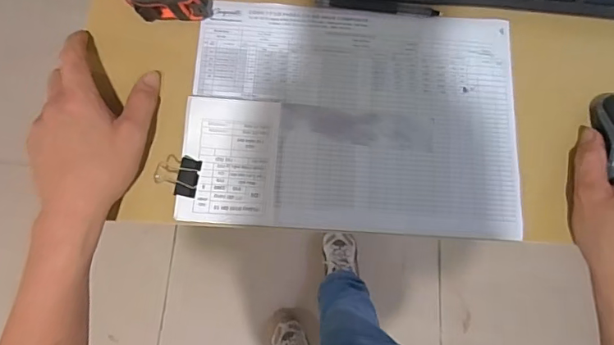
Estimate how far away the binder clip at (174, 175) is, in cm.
40.3
